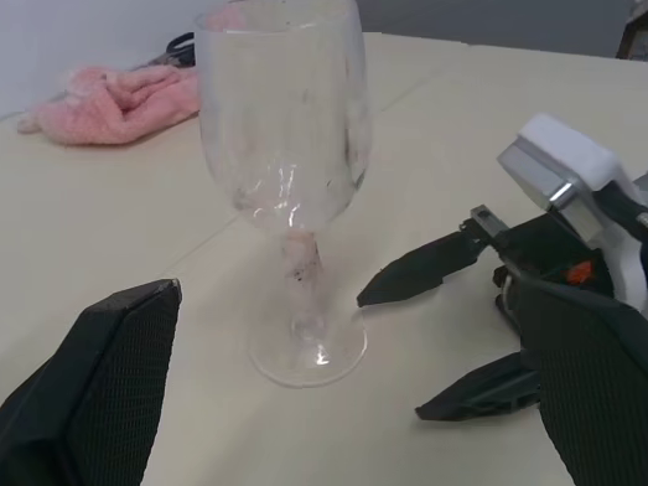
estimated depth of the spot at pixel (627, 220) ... 18.4 cm
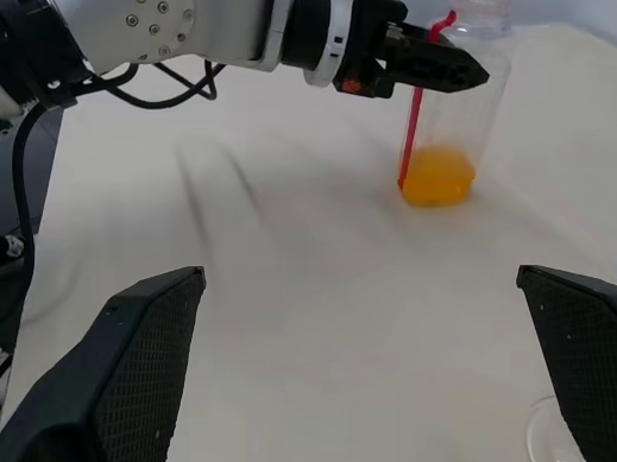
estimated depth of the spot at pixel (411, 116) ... 34.0 cm
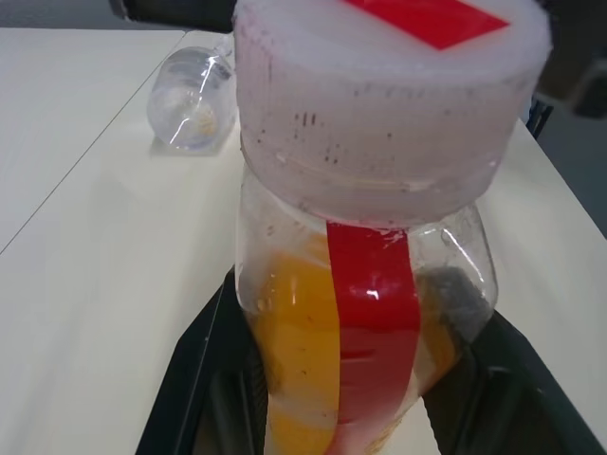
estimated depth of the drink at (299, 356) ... 6.2 cm
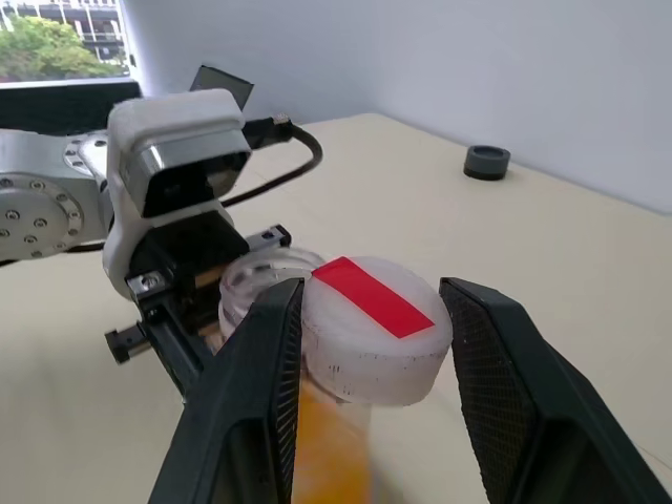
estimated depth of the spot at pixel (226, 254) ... 17.0 cm
